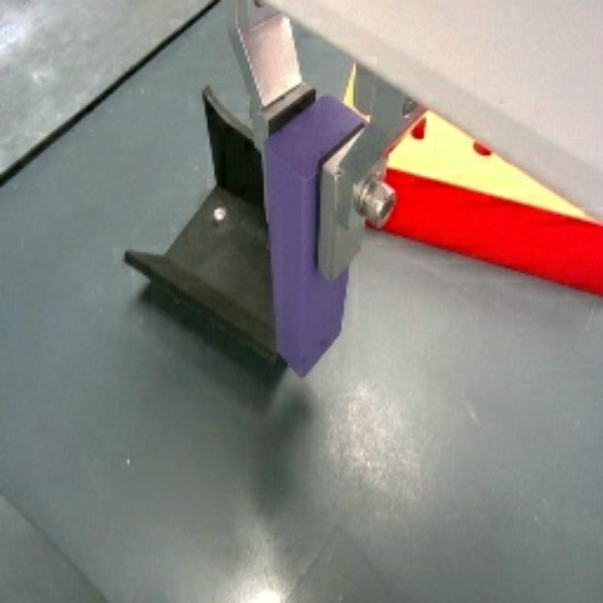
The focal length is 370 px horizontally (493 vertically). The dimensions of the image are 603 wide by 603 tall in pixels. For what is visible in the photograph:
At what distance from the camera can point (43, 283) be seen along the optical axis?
279 millimetres

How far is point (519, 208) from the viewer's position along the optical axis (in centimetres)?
25.6

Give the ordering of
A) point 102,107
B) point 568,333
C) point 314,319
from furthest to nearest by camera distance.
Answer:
point 102,107
point 568,333
point 314,319

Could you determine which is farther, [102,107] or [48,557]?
[102,107]

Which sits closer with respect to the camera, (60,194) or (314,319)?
(314,319)

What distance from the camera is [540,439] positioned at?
0.229m

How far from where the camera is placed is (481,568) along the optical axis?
19.8cm

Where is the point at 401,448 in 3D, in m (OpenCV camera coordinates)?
(0.066, 0.068, 0.226)

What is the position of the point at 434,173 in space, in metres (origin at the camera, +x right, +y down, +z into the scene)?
(0.101, -0.069, 0.264)

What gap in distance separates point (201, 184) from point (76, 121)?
0.506 feet

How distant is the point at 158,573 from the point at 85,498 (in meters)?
0.056

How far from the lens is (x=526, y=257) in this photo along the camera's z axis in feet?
0.913

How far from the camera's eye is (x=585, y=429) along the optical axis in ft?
0.761

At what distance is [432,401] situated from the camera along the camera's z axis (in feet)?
0.787

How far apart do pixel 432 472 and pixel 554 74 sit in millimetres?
200

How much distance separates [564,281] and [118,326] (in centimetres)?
33.6

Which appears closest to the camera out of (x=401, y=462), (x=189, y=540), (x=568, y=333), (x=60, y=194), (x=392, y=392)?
(x=189, y=540)

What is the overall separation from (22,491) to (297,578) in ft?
0.540

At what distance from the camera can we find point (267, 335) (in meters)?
0.234

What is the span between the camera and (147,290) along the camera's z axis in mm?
277

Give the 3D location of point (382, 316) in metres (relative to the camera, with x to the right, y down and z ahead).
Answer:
(0.064, 0.008, 0.268)

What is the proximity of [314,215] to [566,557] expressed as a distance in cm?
20.2

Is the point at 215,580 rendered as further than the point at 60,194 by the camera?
No
